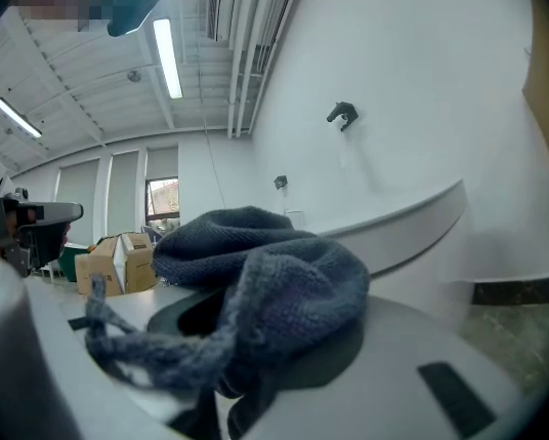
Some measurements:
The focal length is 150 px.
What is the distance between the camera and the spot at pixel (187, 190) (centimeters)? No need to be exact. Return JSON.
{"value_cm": 250}
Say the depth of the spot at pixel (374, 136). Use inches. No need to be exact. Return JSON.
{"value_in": 28}
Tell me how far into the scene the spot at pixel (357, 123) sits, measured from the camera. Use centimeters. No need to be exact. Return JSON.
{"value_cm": 77}
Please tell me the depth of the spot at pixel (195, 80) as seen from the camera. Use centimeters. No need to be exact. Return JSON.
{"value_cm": 161}
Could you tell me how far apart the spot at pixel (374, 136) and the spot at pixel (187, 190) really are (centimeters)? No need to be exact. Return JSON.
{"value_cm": 277}
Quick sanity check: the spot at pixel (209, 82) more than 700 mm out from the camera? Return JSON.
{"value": true}
